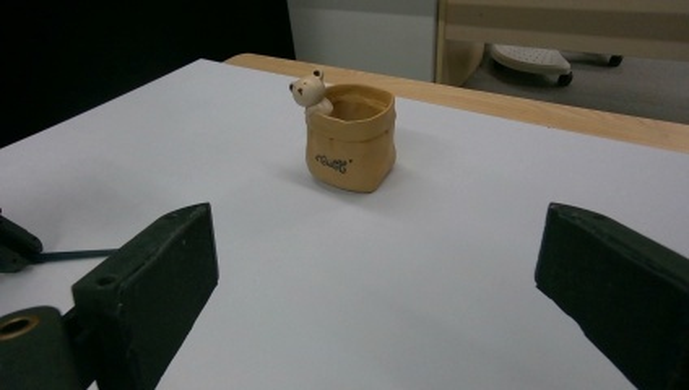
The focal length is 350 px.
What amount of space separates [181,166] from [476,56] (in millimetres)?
1833

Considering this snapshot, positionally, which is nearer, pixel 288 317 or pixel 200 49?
pixel 288 317

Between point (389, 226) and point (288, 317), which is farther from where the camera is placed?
point (389, 226)

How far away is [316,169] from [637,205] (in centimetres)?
26.7

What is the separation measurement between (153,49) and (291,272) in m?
1.183

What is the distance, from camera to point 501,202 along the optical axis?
297 millimetres

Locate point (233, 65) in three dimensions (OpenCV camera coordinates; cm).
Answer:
(-19.7, -22.9, 62.6)

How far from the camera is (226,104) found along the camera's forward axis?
1.652ft

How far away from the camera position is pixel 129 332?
0.192 feet

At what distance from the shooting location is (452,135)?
0.381m

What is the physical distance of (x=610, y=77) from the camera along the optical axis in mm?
1677

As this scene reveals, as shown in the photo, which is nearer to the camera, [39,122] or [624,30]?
[39,122]

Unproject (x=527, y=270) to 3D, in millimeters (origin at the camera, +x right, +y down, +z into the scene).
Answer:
(128, 53, 244)

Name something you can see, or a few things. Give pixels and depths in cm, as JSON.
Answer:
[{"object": "small tan pot", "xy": [350, 137], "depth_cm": 28.5}]

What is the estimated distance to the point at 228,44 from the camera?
1.374 metres

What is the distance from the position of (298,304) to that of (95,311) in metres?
0.196

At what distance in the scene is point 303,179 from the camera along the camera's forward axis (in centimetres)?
35.3

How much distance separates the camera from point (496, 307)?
0.741 ft
